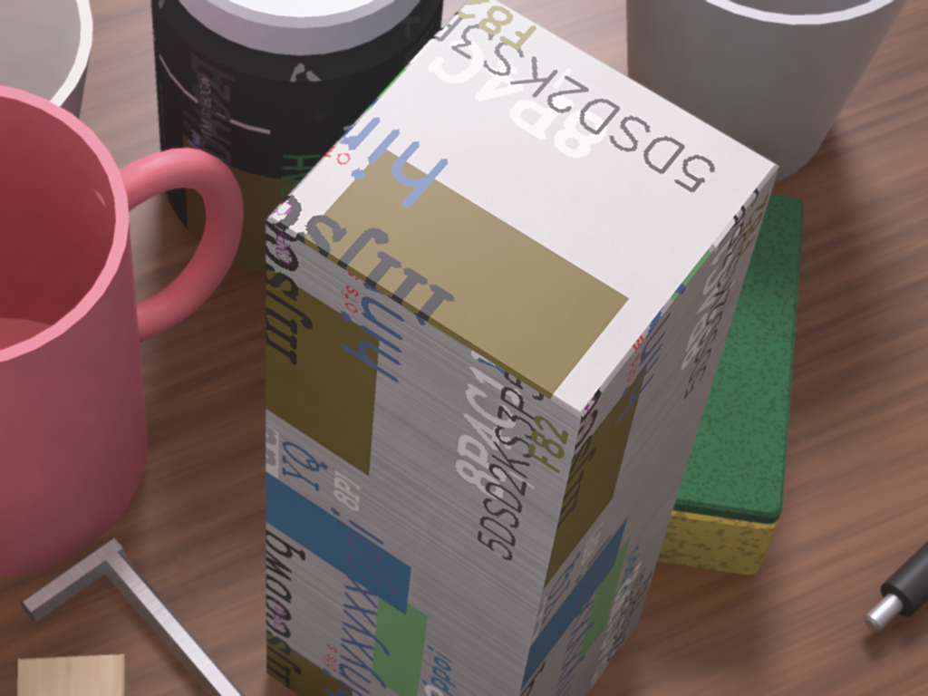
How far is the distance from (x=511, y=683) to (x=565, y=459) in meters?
0.108

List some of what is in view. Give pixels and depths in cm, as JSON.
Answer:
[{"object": "mug", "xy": [94, 350], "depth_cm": 59.1}]

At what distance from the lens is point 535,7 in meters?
0.770

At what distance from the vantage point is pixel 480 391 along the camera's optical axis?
18.25 inches

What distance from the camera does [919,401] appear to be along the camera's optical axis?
70.6 cm

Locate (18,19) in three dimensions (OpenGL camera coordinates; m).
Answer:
(-0.125, 0.092, -0.695)

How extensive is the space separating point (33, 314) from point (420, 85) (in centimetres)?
24.1

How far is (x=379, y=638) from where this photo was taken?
58.4 cm

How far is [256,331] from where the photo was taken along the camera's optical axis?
0.703 metres

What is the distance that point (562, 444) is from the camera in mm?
459

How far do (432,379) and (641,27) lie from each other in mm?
251

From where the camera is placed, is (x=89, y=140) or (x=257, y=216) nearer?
(x=89, y=140)

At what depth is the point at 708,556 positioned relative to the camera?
2.185 ft

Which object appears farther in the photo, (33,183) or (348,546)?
(33,183)

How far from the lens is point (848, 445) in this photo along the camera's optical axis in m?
0.697

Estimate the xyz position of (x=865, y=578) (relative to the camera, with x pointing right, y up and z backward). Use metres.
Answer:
(0.110, -0.063, -0.676)

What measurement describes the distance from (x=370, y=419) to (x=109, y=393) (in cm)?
13.4
